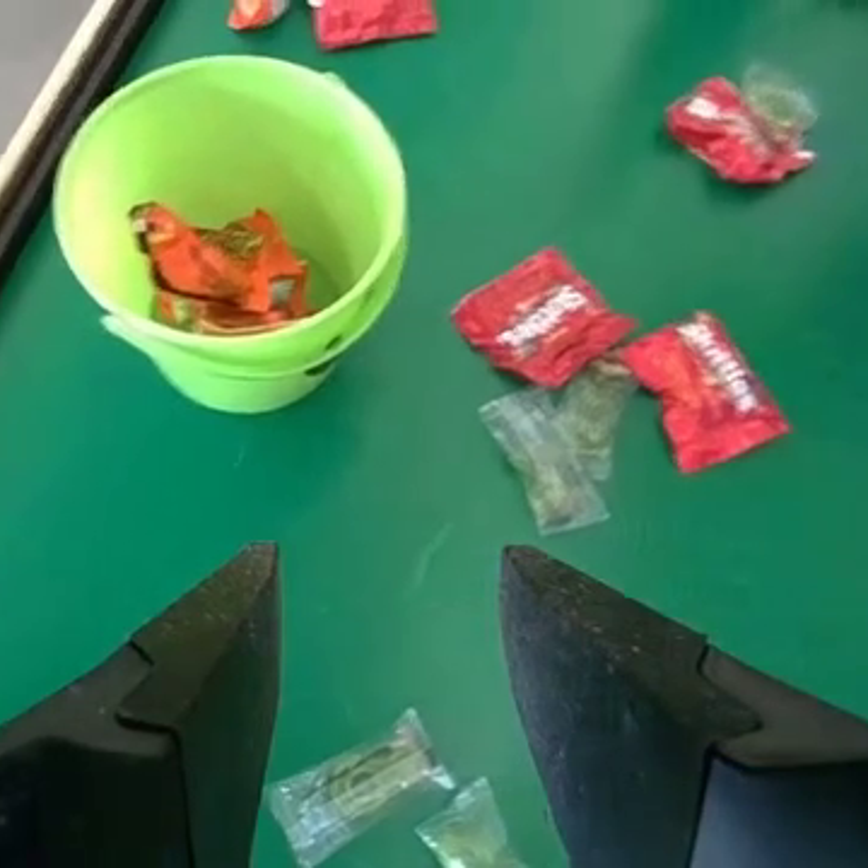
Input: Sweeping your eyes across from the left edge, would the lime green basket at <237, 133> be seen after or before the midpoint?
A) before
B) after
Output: A)
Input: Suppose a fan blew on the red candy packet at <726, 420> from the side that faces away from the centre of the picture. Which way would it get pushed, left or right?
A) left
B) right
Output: A)
